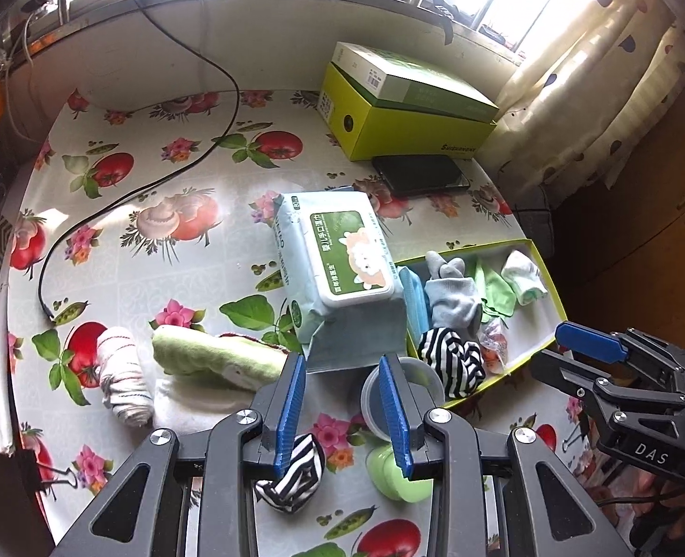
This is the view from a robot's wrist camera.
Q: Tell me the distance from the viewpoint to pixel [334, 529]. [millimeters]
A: 193 millimeters
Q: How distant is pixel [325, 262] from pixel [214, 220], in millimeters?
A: 153 millimeters
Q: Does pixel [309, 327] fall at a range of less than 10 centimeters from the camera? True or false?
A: false
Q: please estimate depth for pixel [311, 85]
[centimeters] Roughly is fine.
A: 43 centimeters
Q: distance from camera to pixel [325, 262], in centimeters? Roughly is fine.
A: 23 centimeters
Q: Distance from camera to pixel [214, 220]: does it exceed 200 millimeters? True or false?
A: true
